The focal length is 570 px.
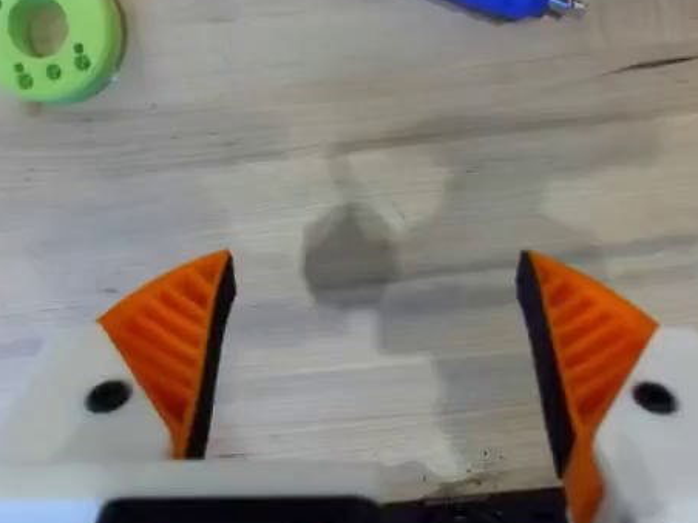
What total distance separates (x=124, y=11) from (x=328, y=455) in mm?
326

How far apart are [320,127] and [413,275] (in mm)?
115

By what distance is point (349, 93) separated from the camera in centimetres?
36.3

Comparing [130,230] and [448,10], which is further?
[130,230]

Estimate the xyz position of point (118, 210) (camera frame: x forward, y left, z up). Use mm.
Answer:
(384, 154, 34)

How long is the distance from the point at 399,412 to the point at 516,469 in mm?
91

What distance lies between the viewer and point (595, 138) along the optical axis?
35.6 cm

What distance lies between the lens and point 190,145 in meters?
0.375

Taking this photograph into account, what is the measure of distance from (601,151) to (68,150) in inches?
13.75

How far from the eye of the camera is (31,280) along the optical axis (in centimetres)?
39.5

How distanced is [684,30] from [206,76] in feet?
1.004

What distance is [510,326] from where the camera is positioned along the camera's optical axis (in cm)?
37.6

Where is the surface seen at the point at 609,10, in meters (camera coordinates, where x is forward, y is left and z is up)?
(0.344, -0.164, 0.159)

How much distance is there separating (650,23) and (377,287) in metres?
0.242

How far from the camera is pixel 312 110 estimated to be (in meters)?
0.366

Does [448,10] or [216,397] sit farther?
[216,397]

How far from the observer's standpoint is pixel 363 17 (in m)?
0.356

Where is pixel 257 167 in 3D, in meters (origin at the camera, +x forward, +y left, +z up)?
(0.374, 0.060, 0.062)

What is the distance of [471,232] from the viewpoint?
369mm

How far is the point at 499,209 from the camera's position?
36.6 centimetres
